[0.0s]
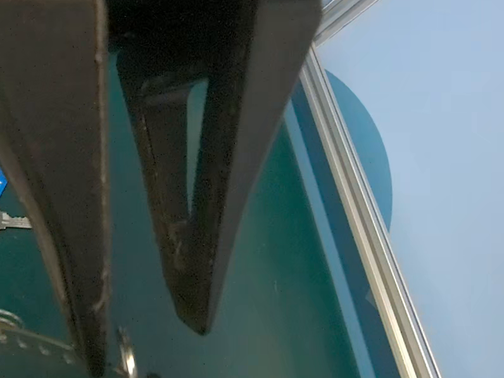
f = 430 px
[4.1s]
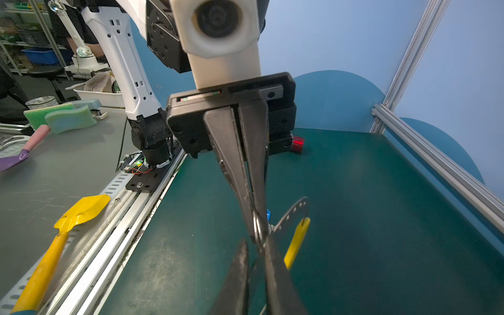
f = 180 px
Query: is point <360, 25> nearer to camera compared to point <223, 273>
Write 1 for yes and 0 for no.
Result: 0
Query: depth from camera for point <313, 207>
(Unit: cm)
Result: 42.5
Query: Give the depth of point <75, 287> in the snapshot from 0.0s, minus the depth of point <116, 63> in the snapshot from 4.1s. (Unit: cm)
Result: -26.3
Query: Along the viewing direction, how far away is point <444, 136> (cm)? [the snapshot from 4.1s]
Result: 50.4
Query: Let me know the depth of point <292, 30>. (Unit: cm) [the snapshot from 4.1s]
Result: 58.8
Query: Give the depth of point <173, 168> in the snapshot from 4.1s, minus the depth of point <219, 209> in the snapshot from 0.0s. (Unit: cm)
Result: 40.9
